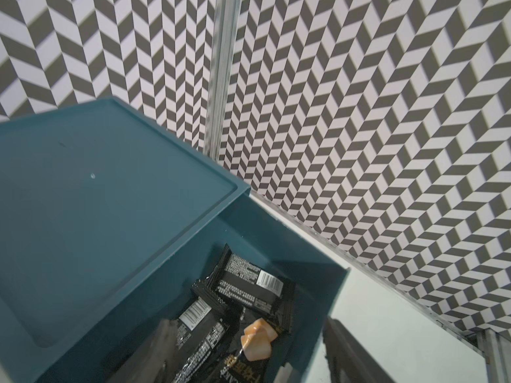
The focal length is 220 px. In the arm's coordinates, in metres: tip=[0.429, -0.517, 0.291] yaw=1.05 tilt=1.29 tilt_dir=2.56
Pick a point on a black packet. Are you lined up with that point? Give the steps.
Black packet: at (236, 279)
Spot straight below the gripper: (208, 374)
Gap right in the picture ~ 0.021 m
Gap up in the picture ~ 0.071 m
Picture right, in the arm's axes = (cos(yaw), sin(yaw)) = (cos(1.05), sin(1.05)) = (0.498, 0.867)
Picture up, in the arm's axes = (-sin(yaw), cos(yaw)) = (-0.867, 0.498)
Move = gap right * picture right + gap up * picture up = 0.021 * (0.498, 0.867) + 0.071 * (-0.867, 0.498) = (-0.051, 0.054) m
Goal = tip + move = (0.429, -0.517) + (-0.051, 0.054) = (0.378, -0.463) m
Length of the move = sqrt((-0.051)**2 + 0.054**2) = 0.074 m
Lined up (within 0.02 m)? 0.074 >= 0.02, so no
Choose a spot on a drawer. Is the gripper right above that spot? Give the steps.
Drawer: at (70, 218)
Spot straight below the gripper: (208, 374)
Gap right in the picture ~ -0.113 m
Gap up in the picture ~ 0.071 m
Picture right, in the arm's axes = (cos(yaw), sin(yaw)) = (cos(1.05), sin(1.05)) = (0.498, 0.867)
Picture up, in the arm's axes = (-sin(yaw), cos(yaw)) = (-0.867, 0.498)
Move = gap right * picture right + gap up * picture up = -0.113 * (0.498, 0.867) + 0.071 * (-0.867, 0.498) = (-0.118, -0.063) m
Goal = tip + move = (0.429, -0.517) + (-0.118, -0.063) = (0.311, -0.580) m
Length of the move = sqrt((-0.118)**2 + (-0.063)**2) = 0.134 m
Lined up (within 0.02 m)? 0.134 >= 0.02, so no
